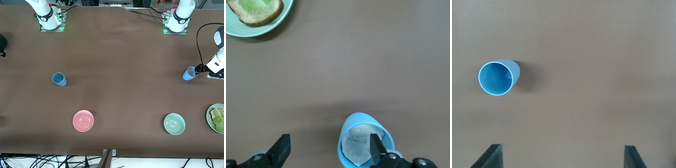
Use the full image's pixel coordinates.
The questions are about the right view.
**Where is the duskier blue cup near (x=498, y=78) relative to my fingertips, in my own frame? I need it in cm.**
19.3 left; 0.9 up; 37.1 forward

